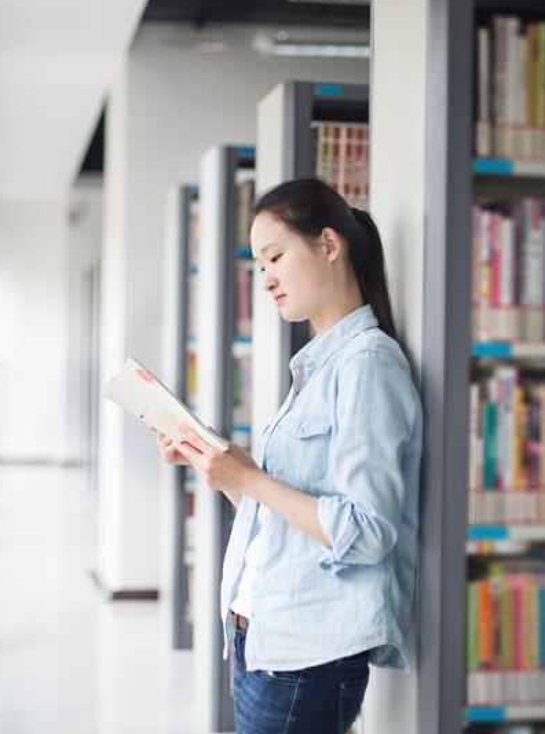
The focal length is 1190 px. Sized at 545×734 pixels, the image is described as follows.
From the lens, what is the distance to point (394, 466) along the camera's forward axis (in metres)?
1.96

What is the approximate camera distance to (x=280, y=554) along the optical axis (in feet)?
6.70

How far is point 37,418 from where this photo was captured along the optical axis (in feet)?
46.7

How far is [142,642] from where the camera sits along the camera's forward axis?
5536mm

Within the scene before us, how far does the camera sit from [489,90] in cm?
209

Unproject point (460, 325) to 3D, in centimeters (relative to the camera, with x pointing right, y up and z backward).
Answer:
(33, 7, -207)

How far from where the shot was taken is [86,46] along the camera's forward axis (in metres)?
6.28

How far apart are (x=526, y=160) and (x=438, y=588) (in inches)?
30.2

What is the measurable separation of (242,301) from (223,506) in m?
0.95

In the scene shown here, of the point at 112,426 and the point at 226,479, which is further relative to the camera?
the point at 112,426

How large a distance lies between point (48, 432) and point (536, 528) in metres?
12.6

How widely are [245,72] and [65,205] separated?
7764 millimetres

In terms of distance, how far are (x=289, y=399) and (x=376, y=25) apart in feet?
2.93

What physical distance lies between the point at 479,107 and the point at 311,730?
1.10 meters

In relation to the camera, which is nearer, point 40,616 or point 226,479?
point 226,479

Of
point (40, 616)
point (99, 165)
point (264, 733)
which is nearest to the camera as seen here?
point (264, 733)

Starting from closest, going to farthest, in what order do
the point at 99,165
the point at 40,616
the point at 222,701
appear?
1. the point at 222,701
2. the point at 40,616
3. the point at 99,165

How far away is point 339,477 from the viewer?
1.95 metres

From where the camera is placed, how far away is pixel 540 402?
6.80 ft

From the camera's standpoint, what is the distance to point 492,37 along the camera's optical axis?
6.85ft

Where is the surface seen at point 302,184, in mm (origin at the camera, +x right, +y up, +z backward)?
(53, 329, -2155)

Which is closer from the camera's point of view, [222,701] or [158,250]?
[222,701]

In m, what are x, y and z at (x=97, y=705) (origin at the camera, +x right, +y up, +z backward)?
(-0.66, -1.28, -4.48)
